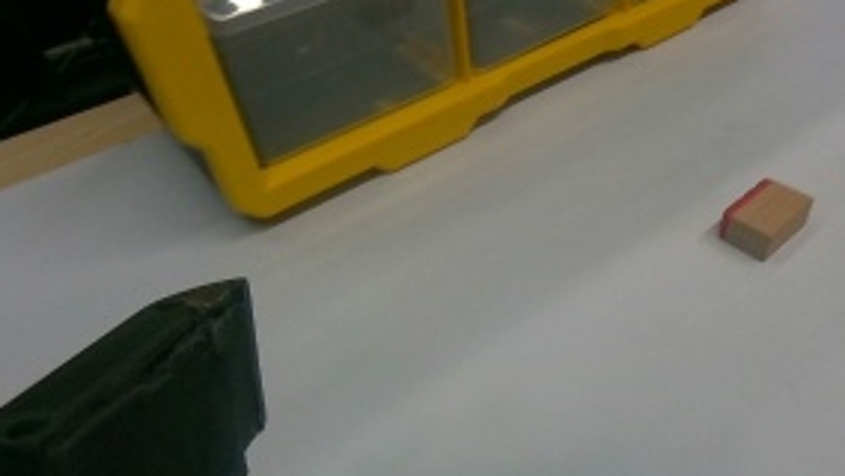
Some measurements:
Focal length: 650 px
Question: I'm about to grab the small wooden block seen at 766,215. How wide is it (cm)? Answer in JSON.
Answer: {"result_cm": 2.6}

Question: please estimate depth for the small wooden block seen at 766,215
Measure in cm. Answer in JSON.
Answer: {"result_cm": 27.7}

